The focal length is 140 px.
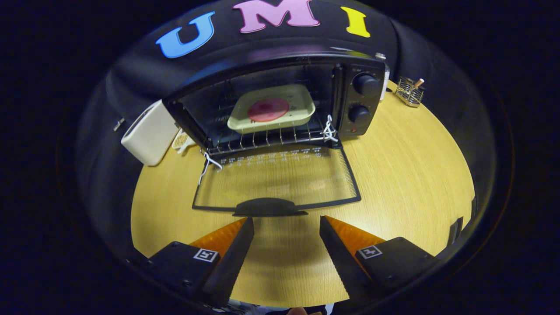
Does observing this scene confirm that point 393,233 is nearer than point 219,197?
Yes

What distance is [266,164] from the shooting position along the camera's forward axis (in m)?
0.278

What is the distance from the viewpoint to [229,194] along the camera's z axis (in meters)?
0.256

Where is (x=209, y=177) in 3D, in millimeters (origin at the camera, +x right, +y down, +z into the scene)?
(-165, 37, 285)

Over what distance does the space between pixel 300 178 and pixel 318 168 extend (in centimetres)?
4.1

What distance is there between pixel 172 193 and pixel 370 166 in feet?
1.508

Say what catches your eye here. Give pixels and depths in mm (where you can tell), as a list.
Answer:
- wire rack (267, 137)
- wooden table (407, 174): 209 mm

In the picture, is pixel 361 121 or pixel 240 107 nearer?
pixel 361 121

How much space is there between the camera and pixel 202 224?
8.90 inches

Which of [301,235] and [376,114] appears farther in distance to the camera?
[376,114]

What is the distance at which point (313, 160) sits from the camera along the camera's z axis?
10.58 inches

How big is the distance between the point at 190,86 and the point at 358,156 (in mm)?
319

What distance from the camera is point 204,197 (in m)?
0.258

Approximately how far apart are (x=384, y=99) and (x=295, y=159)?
1.342 ft

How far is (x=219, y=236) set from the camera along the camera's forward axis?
0.336ft

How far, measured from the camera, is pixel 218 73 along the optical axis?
12.9 cm

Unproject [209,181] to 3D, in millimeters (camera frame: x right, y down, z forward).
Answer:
(-162, 46, 279)

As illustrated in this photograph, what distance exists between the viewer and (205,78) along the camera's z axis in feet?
0.428
